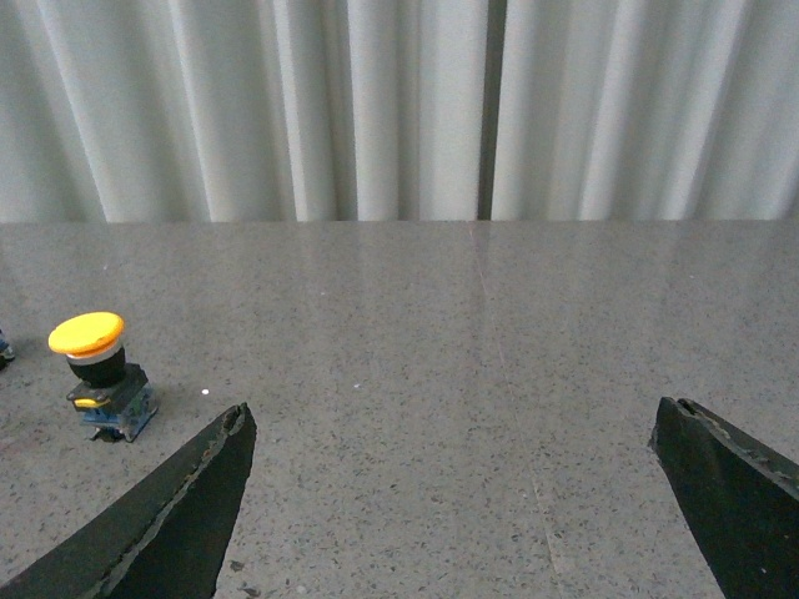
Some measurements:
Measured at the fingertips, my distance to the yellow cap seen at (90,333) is 27 cm.
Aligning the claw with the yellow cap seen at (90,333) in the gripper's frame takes 19 cm to the left and 9 cm down.
